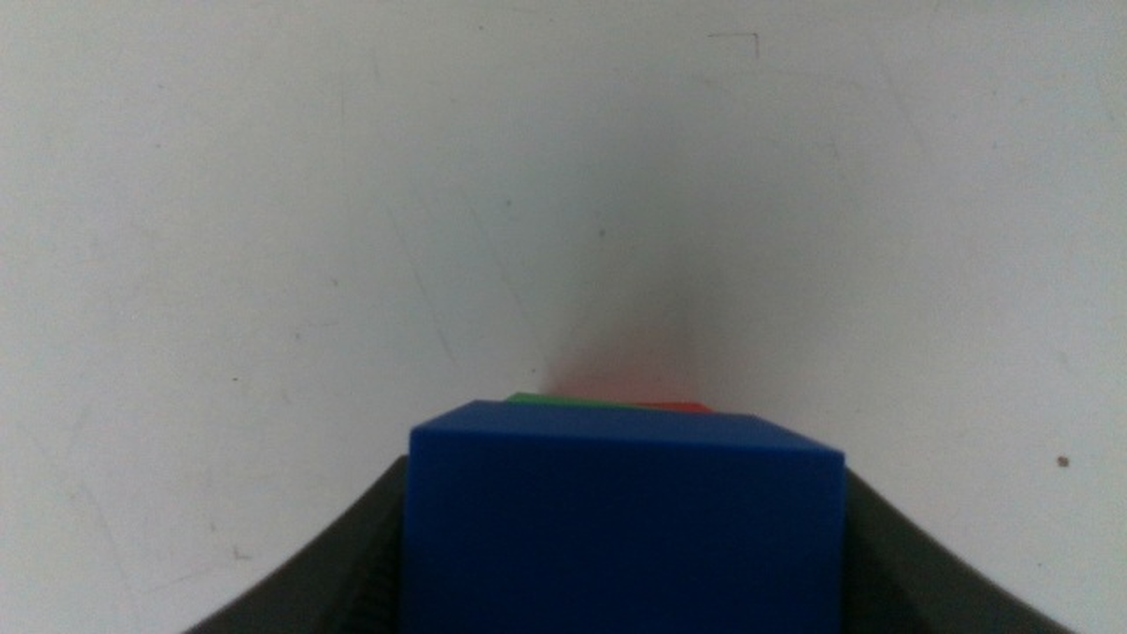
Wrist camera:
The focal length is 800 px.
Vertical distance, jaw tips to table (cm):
13
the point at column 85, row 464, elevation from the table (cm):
0
